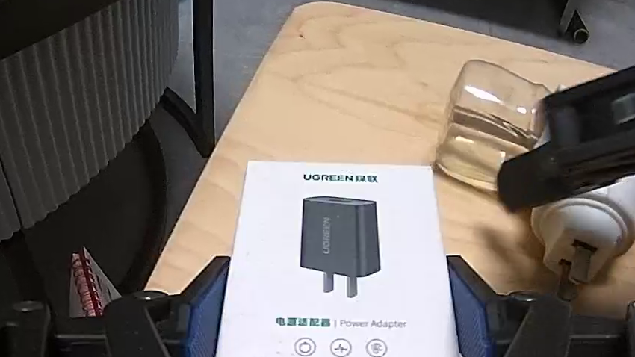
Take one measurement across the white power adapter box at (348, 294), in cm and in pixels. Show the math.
Physical size ~ 5.4 cm
Opposite edges: (225, 292), (450, 297)
Apparent size = sqrt((450 - 225)**2 + (297 - 292)**2) = 225 px
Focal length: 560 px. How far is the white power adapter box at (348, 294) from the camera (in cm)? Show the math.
Distance = focal length * physical size / apparent size = 560 * 5.4 / 225 = 13.4 cm
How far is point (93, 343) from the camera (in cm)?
9.1
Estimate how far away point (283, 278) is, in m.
0.133
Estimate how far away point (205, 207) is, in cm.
21.5
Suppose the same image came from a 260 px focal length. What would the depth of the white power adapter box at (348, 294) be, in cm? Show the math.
Distance = focal length * physical size / apparent size = 260 * 5.4 / 225 = 6.2 cm
